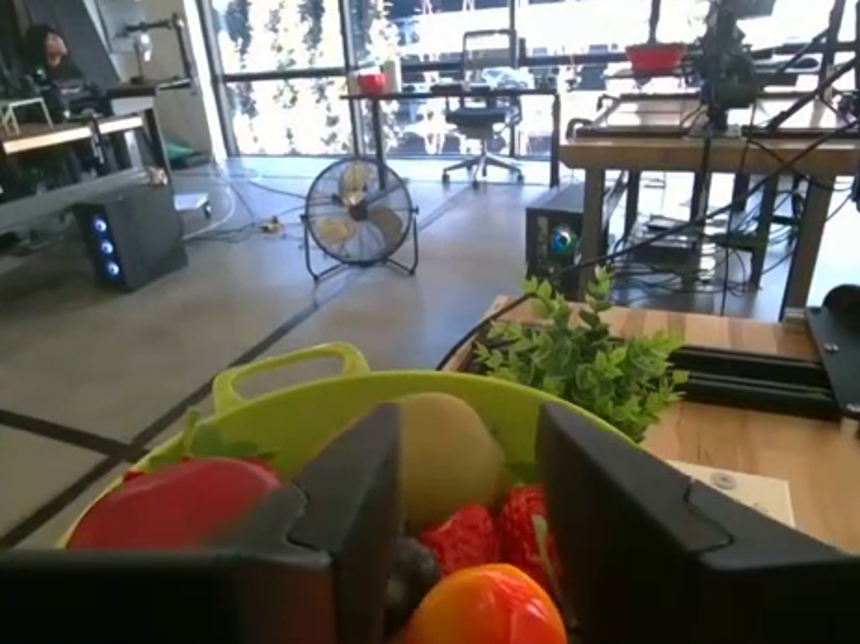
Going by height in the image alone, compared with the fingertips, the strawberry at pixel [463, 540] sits lower.
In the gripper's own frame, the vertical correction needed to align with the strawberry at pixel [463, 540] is 37 millimeters down.
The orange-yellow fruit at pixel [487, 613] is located 32 millimeters from the end effector's fingertips.
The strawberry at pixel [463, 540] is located 40 millimeters from the end effector's fingertips.
